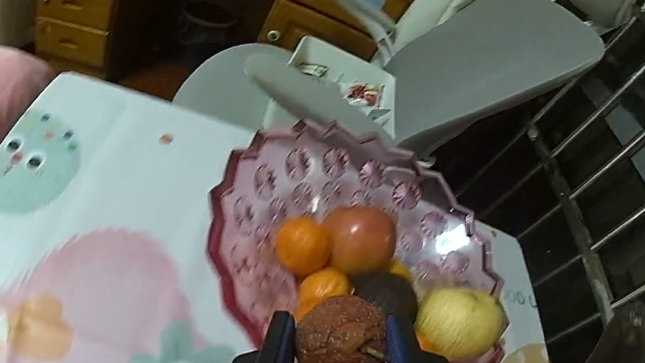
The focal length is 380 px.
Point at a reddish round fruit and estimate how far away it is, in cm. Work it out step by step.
Position in the image: (360, 239)
Endpoints: (357, 206), (362, 274)
Size in the image = sqrt((362 - 357)^2 + (274 - 206)^2) = 68 px
Actual size: about 5.6 cm
Depth = focal length * actual size / size in the image = 380 * 5.6 / 68 = 31.3 cm
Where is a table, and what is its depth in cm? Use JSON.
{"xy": [102, 155], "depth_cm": 28.9}
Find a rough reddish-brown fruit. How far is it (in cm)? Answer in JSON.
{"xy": [341, 339], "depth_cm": 11.0}
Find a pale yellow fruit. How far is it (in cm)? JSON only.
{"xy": [461, 317], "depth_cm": 25.5}
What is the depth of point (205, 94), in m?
0.686
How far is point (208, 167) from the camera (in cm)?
34.1
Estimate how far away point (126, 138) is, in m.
0.311
